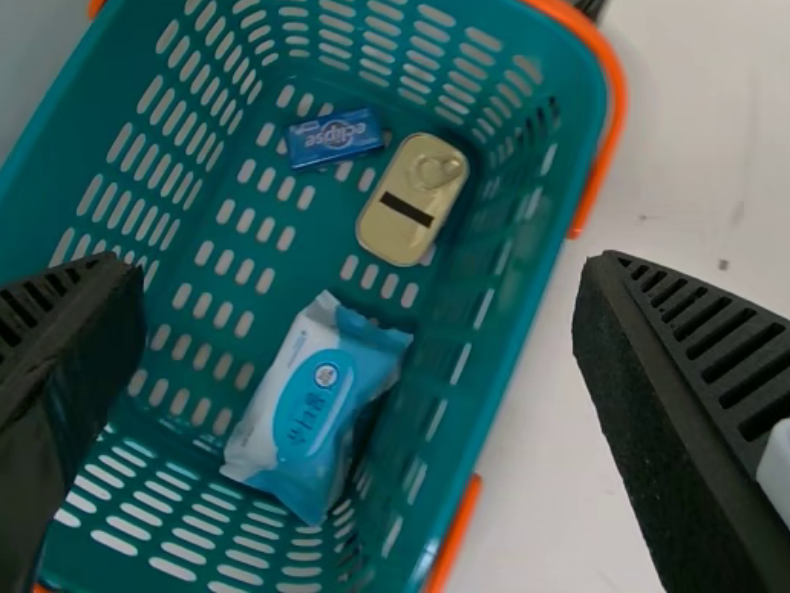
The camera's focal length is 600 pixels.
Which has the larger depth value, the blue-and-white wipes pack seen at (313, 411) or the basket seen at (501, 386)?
I think the blue-and-white wipes pack.
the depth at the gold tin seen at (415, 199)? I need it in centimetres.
That's 45.4 centimetres.
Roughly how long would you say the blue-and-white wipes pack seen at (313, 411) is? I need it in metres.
Approximately 0.140 metres.
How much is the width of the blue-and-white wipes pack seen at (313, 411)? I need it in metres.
Approximately 0.072 metres.
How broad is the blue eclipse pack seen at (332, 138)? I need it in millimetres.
It's about 38 millimetres across.
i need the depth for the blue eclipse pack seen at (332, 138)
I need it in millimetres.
Depth: 482 millimetres.
